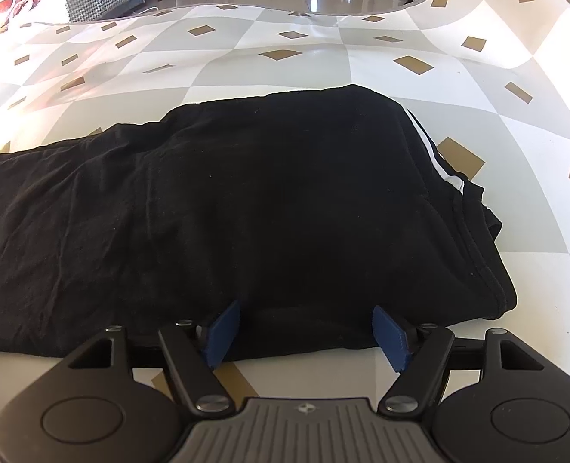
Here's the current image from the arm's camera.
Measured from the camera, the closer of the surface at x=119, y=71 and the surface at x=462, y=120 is the surface at x=462, y=120.
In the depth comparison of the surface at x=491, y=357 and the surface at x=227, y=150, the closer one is the surface at x=491, y=357.
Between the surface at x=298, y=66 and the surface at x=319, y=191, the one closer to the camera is the surface at x=319, y=191.
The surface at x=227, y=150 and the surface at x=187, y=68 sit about 8.3 in from each other.
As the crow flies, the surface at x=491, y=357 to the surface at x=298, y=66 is 14.0 in.
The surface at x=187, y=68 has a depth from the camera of 13.9 in.
